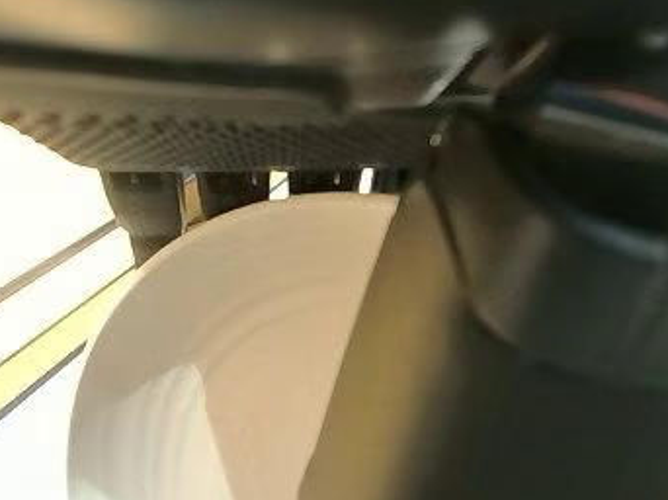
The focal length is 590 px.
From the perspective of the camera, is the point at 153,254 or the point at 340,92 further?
the point at 153,254

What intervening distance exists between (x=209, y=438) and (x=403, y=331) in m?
0.119

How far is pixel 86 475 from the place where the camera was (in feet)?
0.536

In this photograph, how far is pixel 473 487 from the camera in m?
0.060

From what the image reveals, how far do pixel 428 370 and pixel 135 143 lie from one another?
46 mm

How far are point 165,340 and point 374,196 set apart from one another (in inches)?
2.86

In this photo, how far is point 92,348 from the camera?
15.3 cm

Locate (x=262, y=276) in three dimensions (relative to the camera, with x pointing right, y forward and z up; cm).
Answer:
(-1.7, 14.5, -0.7)

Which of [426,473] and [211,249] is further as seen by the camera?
[211,249]

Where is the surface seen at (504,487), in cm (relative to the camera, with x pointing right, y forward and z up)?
(1.7, 5.9, -2.4)

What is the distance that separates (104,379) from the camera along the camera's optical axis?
6.17 inches

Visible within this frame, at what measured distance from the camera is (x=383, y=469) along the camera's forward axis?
0.210 ft

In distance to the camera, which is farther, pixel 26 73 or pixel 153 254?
pixel 153 254

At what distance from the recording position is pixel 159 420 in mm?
165

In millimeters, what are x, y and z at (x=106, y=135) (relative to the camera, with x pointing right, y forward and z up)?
(-28, 75, 13)

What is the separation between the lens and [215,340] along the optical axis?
15.8 centimetres

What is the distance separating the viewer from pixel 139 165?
85 millimetres

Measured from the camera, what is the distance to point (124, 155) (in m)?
0.081

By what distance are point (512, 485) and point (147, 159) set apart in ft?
0.200
